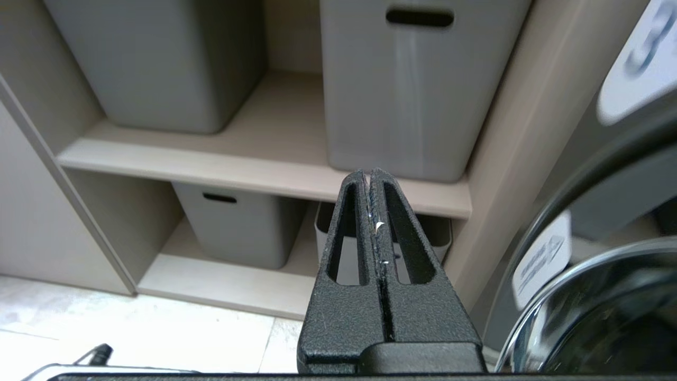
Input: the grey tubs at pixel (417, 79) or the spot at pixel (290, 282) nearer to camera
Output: The grey tubs at pixel (417, 79)
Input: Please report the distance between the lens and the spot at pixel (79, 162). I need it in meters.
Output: 0.593 m
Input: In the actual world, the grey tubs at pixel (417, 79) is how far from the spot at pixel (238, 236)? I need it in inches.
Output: 22.8 in
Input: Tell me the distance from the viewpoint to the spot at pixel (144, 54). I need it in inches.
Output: 21.5 in
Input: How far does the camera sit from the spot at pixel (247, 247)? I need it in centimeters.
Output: 86.2 cm
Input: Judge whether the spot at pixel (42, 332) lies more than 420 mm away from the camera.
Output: Yes
